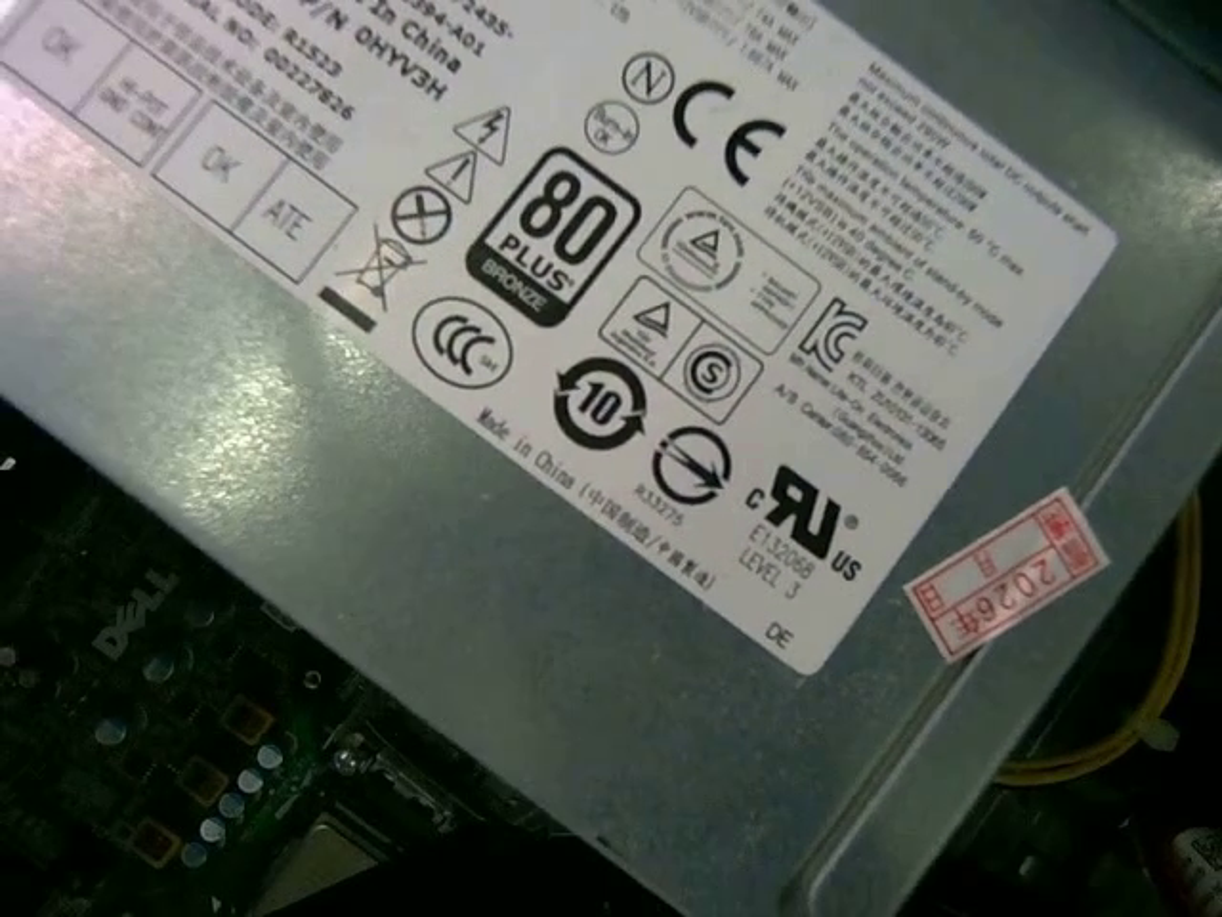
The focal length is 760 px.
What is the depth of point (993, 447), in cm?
5.8
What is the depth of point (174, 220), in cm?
5.6
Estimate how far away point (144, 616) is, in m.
0.192
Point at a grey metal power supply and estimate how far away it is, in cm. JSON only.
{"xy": [749, 784], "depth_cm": 5.6}
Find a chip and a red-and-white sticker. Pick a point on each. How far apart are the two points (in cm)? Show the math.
Chip: at (249, 721), depth ≈ 18.9 cm
Red-and-white sticker: at (1028, 562), depth ≈ 5.7 cm
Gap in the image plane ≈ 13.5 cm
Depth gap = 18.9 - 5.7 = 13.2 cm
Total distance = √(gap in the image plane² + depth gap²) = √(13.5² + 13.2²) = 18.9 cm
